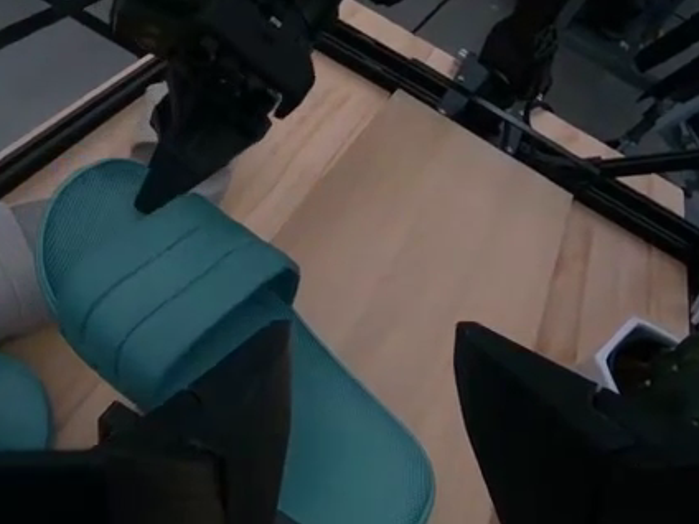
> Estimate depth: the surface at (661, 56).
2.103 metres
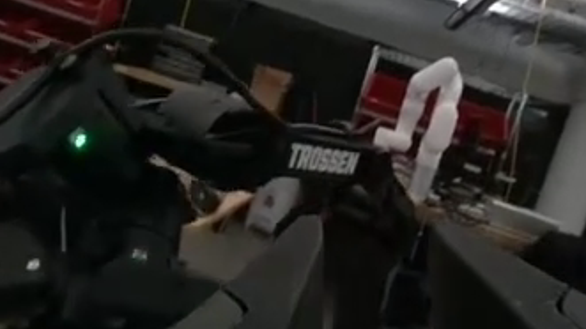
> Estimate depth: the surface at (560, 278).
2.008 metres
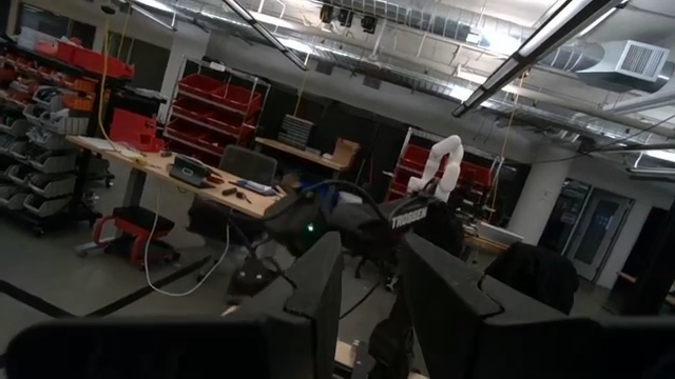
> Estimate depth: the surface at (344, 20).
4.109 metres
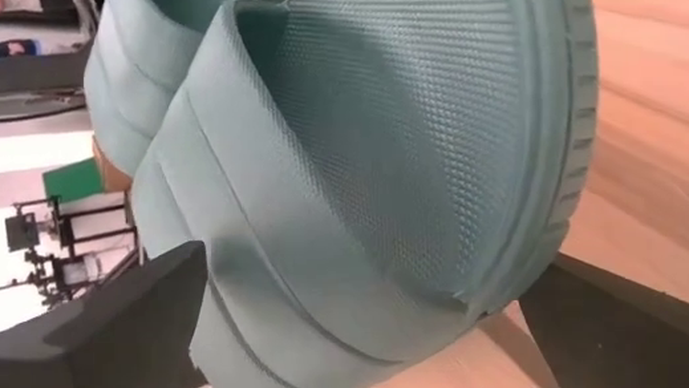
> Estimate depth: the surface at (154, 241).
0.131 metres
